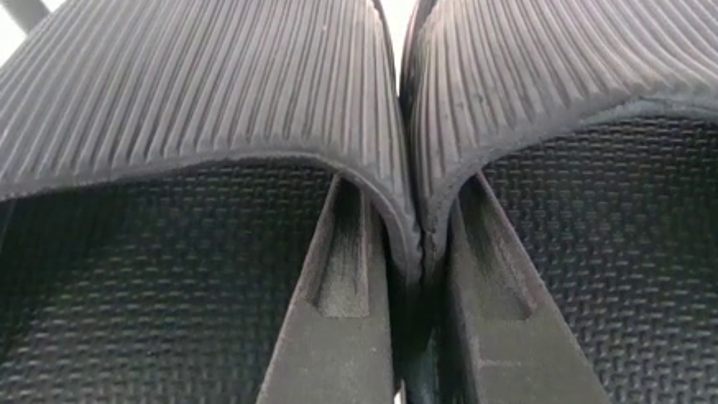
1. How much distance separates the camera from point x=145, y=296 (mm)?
105
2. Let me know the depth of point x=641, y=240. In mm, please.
108
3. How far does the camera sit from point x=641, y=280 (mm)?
105
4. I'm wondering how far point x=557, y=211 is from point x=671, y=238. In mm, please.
23
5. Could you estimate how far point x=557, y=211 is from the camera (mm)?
111
